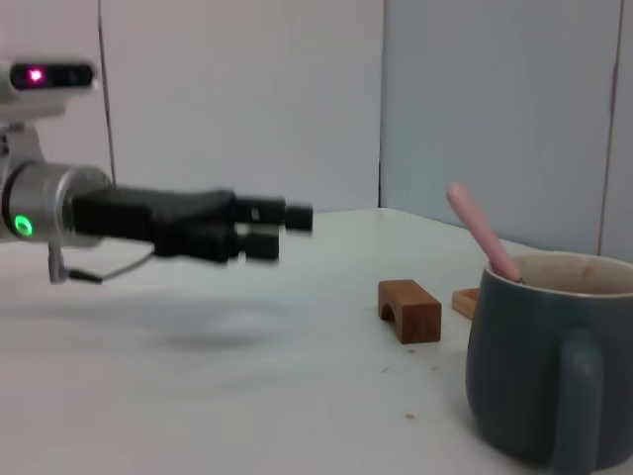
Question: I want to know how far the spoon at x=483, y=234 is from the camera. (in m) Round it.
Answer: 0.31 m

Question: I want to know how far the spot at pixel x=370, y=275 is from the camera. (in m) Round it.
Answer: 0.61 m

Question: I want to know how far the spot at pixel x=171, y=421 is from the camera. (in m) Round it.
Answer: 0.33 m

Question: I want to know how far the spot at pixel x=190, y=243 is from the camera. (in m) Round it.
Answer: 0.39 m

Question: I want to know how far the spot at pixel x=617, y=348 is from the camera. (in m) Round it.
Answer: 0.26 m

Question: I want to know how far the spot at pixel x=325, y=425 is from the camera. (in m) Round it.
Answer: 0.32 m

